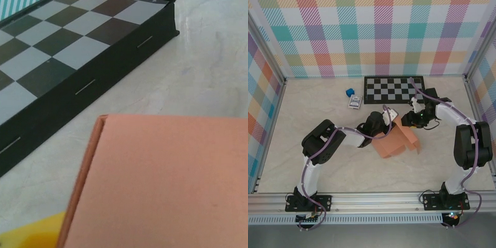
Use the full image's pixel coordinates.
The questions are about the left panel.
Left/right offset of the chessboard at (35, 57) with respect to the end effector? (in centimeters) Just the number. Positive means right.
-9.7
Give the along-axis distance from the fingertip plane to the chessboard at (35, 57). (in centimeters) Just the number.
16.8
